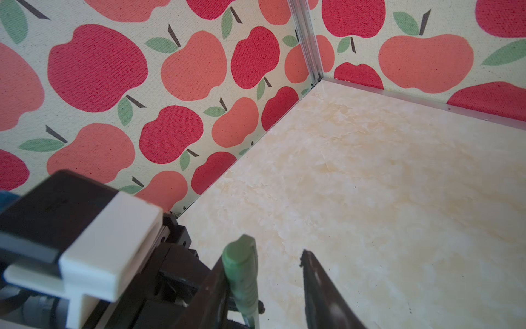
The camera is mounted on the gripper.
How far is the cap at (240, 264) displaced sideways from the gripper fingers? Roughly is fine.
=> Left 1cm.
